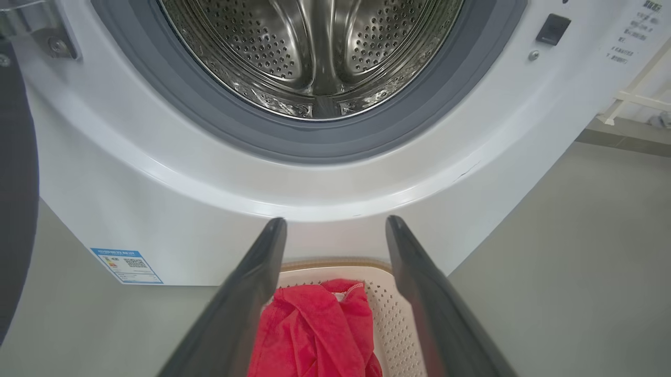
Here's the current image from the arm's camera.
the blue label at column 126, row 265 camera distance = 15.1 in
depth at the spot at pixel column 261, row 186 = 12.7 in
the spot at pixel column 475, row 289 depth estimate = 23.4 in
the spot at pixel column 342, row 174 range from camera = 12.3 in
